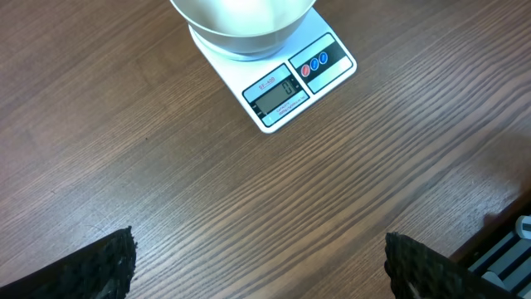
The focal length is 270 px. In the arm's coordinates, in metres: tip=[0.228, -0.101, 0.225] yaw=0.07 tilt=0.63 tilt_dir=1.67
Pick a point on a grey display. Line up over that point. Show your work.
Grey display: at (275, 88)
Spot straight below the gripper: (269, 212)
Gap right in the image ≈ 0.006 m
Gap up in the image ≈ 0.149 m
Image right, in the arm's axes = (cos(yaw), sin(yaw)) = (cos(0.07), sin(0.07)) = (0.998, 0.070)
Image up, in the arm's axes = (-sin(yaw), cos(yaw)) = (-0.070, 0.998)
Move = gap right × image right + gap up × image up = 0.006 × (0.998, 0.070) + 0.149 × (-0.070, 0.998) = (-0.004, 0.149) m
Goal = tip + move = (0.228, -0.101) + (-0.004, 0.149) = (0.224, 0.048) m
Length of the move = √((-0.004)² + 0.149²) = 0.149 m
Lined up before the move (within 0.02 m)? 0.149 ≥ 0.02, so no
